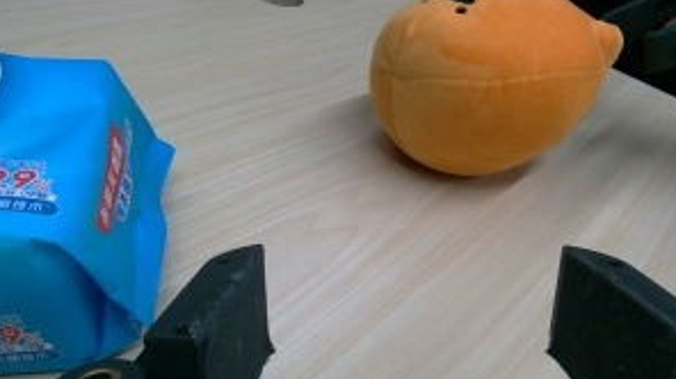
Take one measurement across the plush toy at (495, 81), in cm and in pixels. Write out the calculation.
Real size ≈ 12.1 cm
Edges: (392, 19), (572, 127)
Apparent size = sqrt((572 - 392)^2 + (127 - 19)^2) = 210 px
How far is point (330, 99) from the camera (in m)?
0.359
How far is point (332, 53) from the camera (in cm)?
42.2
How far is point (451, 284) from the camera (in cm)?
24.5
